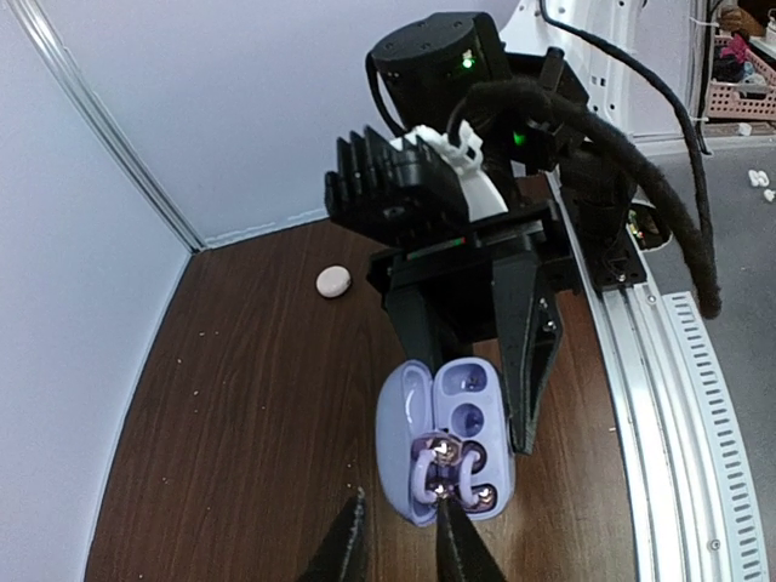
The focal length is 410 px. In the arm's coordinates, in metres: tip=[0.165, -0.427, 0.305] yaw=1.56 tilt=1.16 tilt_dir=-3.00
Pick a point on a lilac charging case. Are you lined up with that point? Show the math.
Lilac charging case: pixel (418, 405)
Going straight down, the gripper lands at: (506, 566)
Error right in the picture ≈ -0.006 m
Error up in the picture ≈ 0.048 m
Picture right, in the arm's axes = (cos(yaw), sin(yaw)) = (cos(1.56), sin(1.56)) = (0.011, 1.000)
Picture up, in the arm's axes = (-sin(yaw), cos(yaw)) = (-1.000, 0.011)
Move = error right * picture right + error up * picture up = -0.006 * (0.011, 1.000) + 0.048 * (-1.000, 0.011) = (-0.048, -0.005) m
New position = tip + move = (0.165, -0.427) + (-0.048, -0.005) = (0.117, -0.432) m
Length of the move = sqrt((-0.048)^2 + (-0.005)^2) = 0.048 m
Lined up (within 0.02 m)? 0.048 >= 0.02, so no
